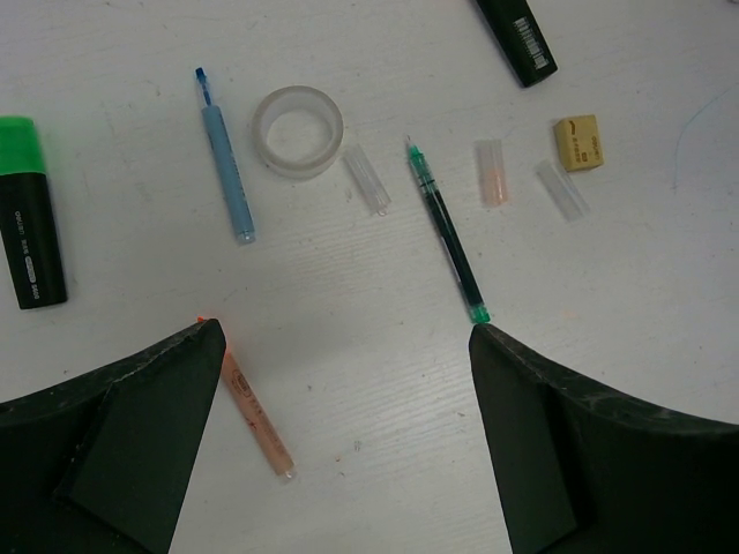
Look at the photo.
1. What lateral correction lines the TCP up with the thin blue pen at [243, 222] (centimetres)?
Roughly 6.3 cm to the left.
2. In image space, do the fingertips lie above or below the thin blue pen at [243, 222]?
In the image, the fingertips are below the thin blue pen at [243, 222].
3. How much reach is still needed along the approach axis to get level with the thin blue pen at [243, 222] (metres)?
0.109 m along the approach axis.
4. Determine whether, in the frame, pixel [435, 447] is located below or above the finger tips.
Pixel [435, 447] appears below the finger tips in the frame.
